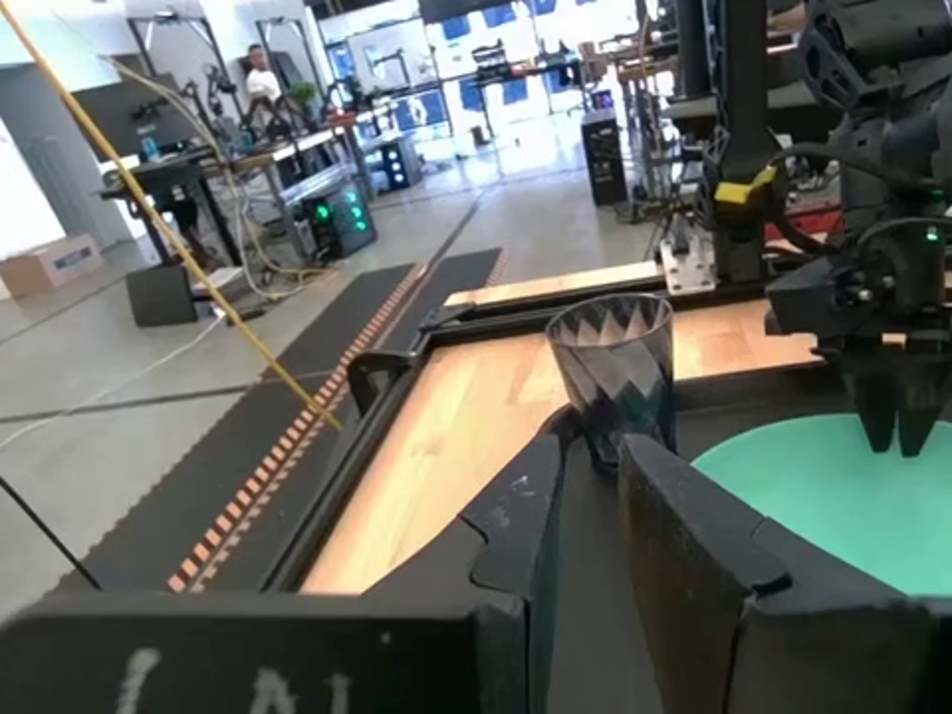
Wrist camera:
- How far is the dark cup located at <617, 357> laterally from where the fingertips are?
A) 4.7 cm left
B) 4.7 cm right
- B
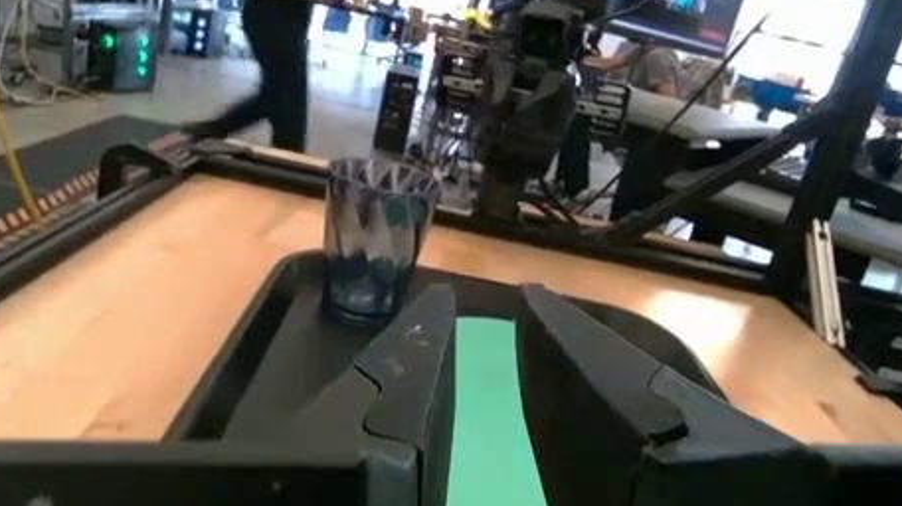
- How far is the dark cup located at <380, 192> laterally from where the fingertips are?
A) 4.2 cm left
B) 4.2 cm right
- A
